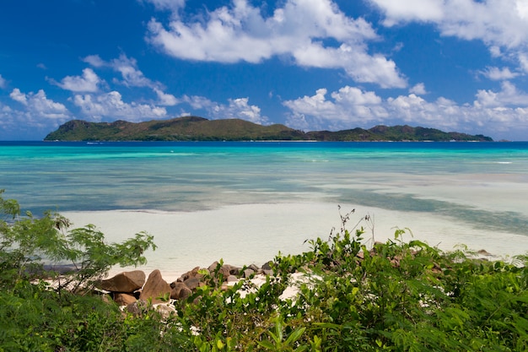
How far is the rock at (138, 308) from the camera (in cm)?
551.2
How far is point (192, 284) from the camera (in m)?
7.000
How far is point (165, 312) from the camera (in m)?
5.559
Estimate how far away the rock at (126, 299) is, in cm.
680.3
